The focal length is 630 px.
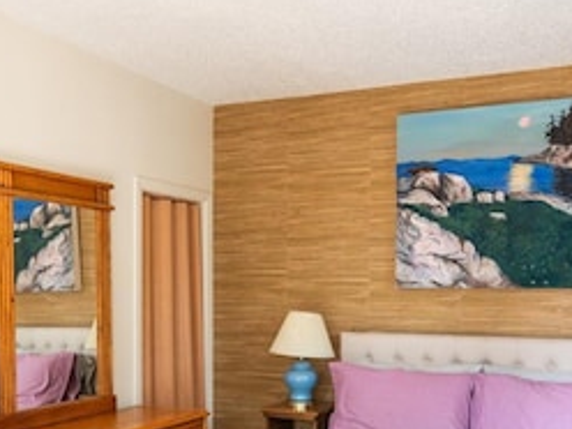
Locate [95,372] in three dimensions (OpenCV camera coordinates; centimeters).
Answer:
(-101, 86, 341)

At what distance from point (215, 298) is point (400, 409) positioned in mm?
1697

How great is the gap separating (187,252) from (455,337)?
5.91 ft

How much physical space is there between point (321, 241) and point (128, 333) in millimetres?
1313

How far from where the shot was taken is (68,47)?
11.3 ft

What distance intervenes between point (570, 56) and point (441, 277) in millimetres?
1371

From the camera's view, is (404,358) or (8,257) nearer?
(8,257)

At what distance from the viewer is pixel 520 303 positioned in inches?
136

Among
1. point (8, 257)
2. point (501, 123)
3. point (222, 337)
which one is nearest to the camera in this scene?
point (8, 257)

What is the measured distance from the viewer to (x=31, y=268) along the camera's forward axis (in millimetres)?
3140

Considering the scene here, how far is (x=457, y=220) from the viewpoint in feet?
12.0

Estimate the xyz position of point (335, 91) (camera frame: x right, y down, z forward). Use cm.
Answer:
(33, -75, 411)

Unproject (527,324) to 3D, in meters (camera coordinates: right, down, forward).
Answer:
(1.37, 0.63, 3.42)

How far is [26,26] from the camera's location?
3235 millimetres

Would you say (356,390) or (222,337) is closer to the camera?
(356,390)

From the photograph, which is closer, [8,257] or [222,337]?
[8,257]

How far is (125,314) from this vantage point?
3652mm

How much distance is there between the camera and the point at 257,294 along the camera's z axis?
426cm

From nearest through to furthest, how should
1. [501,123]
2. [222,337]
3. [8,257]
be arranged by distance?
[8,257] < [501,123] < [222,337]

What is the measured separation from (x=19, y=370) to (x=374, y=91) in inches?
99.9

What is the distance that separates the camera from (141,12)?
3071 millimetres

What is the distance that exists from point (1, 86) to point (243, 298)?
1939 mm

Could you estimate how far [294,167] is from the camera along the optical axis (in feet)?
13.8
